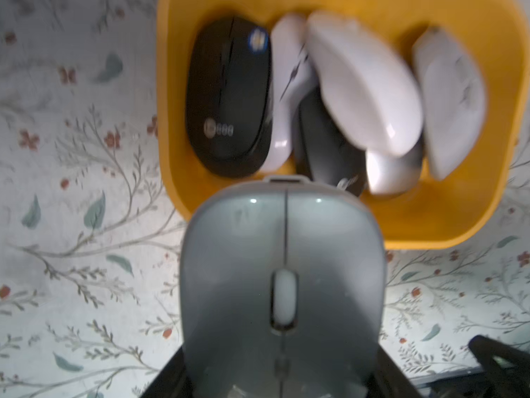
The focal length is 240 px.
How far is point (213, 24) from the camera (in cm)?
15.0
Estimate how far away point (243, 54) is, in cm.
14.4
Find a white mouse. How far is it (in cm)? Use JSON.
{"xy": [446, 70], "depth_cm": 15.8}
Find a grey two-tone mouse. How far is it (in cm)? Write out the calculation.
Pixel: (293, 304)
Edge pixels: (180, 297), (382, 298)
Apparent size = sqrt((382 - 180)**2 + (298 - 297)**2) = 202 px
Actual size ~ 5.2 cm
Depth = focal length * actual size / apparent size = 240 * 5.2 / 202 = 6.2 cm
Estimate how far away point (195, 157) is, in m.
0.17
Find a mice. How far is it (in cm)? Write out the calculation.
Pixel: (228, 105)
Edge pixels: (186, 96), (269, 96)
Apparent size = 269 - 186 = 83 px
Actual size ~ 5.3 cm
Depth = focal length * actual size / apparent size = 240 * 5.3 / 83 = 15.3 cm
